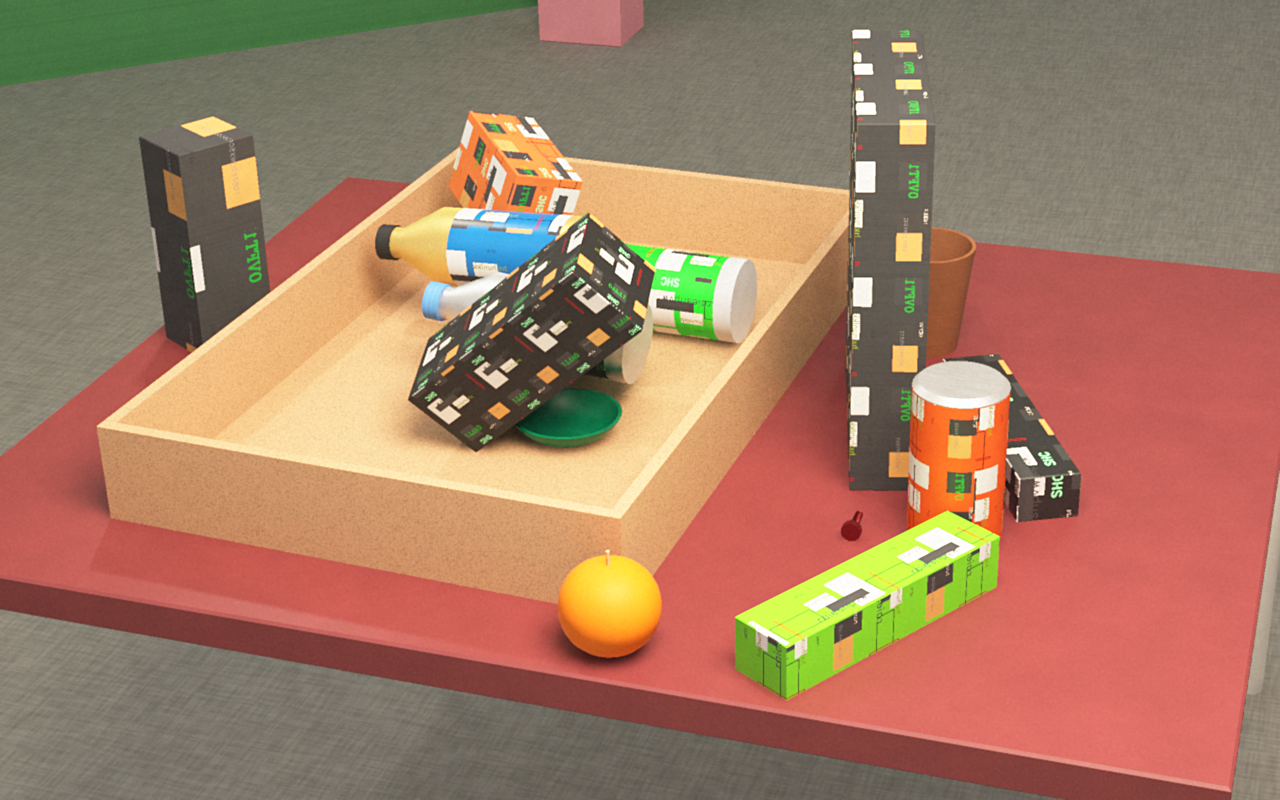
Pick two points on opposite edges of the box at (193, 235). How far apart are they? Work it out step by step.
Actual size ~ 9.1 cm
Edges: (153, 241), (262, 226)
Size in the image = sqrt((262 - 153)**2 + (241 - 226)**2) = 110 px
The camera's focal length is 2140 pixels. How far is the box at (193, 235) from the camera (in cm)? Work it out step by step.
Distance from the camera = focal length * actual size / size in the image = 2140 * 9.1 / 110 = 177.0 cm
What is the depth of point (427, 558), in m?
1.461
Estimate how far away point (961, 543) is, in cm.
141.5
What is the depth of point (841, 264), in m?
1.816
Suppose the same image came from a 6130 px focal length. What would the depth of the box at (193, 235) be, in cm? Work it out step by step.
Distance from the camera = focal length * actual size / size in the image = 6130 * 9.1 / 110 = 507.1 cm
